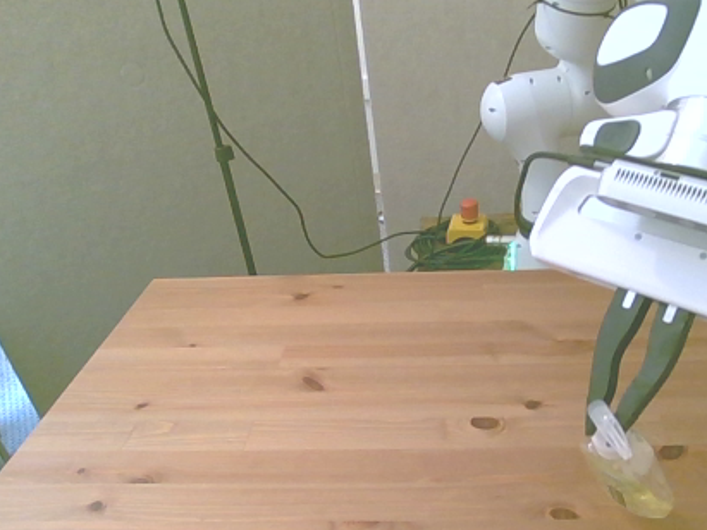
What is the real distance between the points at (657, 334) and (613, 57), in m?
0.21
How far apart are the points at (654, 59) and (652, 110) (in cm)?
4.8
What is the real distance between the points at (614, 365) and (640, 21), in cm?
24.1
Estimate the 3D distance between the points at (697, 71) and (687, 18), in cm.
4.4
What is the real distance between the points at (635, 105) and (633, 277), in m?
0.14
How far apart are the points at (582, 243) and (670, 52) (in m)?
0.14
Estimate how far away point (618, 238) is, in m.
0.46
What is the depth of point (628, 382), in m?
0.44
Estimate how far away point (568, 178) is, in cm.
47.8
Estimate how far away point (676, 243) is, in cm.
43.6
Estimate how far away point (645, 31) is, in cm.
46.5
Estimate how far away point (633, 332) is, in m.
0.46
